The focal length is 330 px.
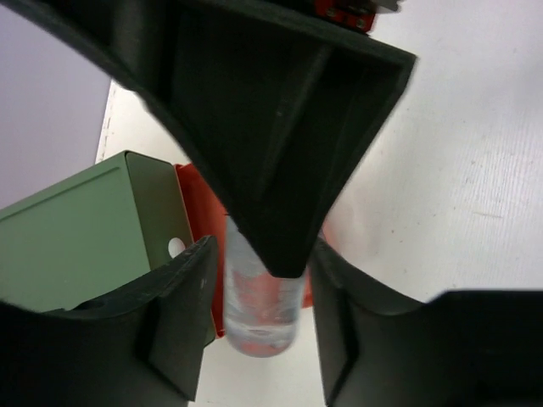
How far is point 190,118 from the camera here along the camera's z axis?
81 mm

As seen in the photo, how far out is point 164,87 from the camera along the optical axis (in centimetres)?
7.5

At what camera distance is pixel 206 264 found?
0.424 feet

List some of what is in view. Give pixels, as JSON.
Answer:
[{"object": "clear bottle", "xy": [259, 318]}]

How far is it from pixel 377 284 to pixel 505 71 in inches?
16.41

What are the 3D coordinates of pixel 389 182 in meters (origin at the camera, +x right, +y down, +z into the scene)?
(0.147, -0.032, 0.419)

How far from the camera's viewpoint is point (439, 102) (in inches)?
15.85

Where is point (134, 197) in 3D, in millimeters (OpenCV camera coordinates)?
(-118, -9, 280)

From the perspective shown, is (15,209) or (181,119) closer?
(181,119)

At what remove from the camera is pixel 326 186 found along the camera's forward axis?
0.10 meters

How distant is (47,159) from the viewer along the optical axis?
51.4 centimetres

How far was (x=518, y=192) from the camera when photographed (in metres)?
0.37

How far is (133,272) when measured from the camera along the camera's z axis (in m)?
0.28

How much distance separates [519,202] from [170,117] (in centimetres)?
42.2

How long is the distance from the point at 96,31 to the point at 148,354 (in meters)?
0.07

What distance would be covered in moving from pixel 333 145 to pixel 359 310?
0.05m

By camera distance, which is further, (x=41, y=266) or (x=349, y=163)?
(x=41, y=266)

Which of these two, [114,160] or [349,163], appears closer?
[349,163]
